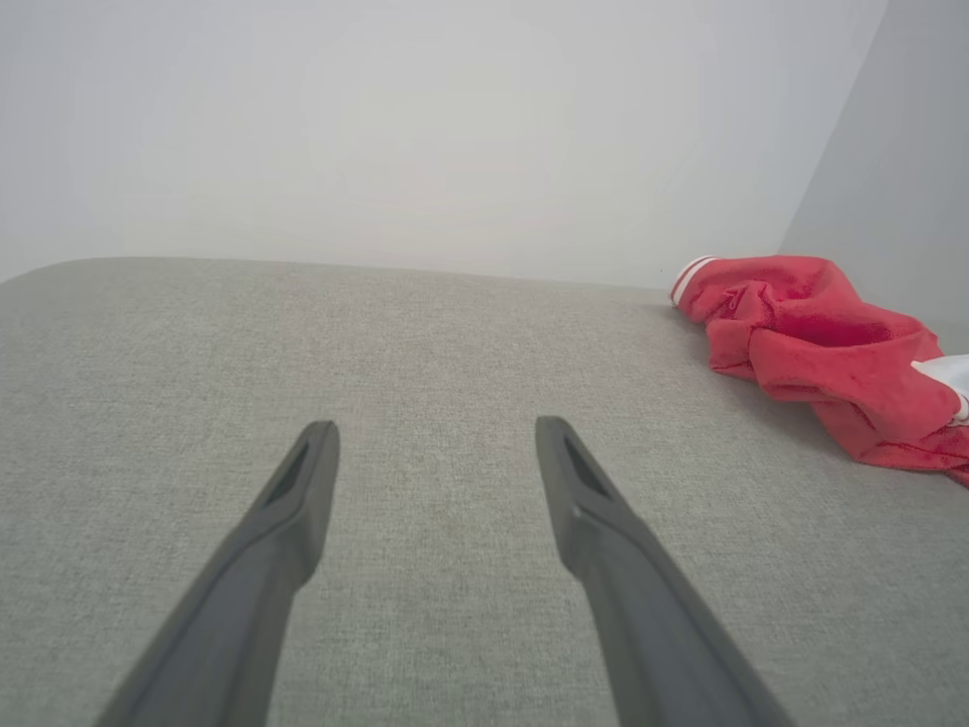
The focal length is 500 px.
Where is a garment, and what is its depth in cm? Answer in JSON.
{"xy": [830, 349], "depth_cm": 27.8}
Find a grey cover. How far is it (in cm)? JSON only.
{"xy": [39, 460], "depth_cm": 24.3}
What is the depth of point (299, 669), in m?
0.182
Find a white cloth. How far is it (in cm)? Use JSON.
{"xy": [964, 372], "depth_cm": 28.4}
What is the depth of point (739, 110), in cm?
62.5
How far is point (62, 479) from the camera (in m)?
0.235
